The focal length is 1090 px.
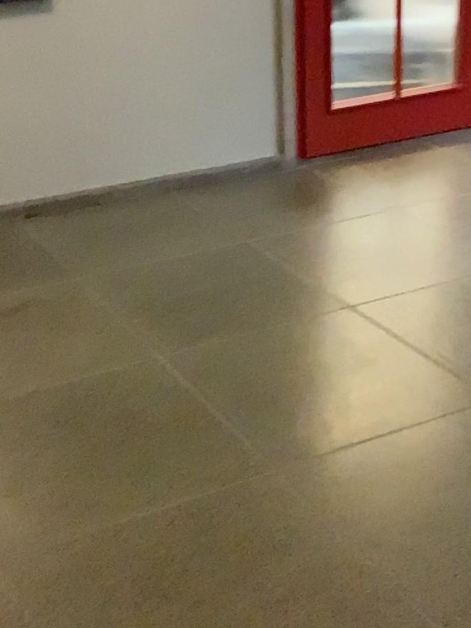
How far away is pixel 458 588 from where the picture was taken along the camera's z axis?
7.52 ft

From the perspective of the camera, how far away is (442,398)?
3001mm

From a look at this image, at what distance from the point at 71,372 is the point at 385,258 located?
1273 millimetres

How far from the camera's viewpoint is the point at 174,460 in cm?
277

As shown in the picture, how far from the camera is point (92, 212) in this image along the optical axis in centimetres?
438

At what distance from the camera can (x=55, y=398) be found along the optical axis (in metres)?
3.06

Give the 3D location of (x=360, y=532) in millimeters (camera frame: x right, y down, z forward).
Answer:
(274, 475, 2478)

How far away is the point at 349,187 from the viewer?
463 cm

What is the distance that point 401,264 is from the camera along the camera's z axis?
12.6 ft

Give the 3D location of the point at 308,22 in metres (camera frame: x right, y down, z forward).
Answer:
(0.32, -1.27, 4.68)

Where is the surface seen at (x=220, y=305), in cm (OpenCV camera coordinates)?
(-5, -3, 358)

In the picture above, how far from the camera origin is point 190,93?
4.57m

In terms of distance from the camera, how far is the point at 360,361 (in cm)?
321
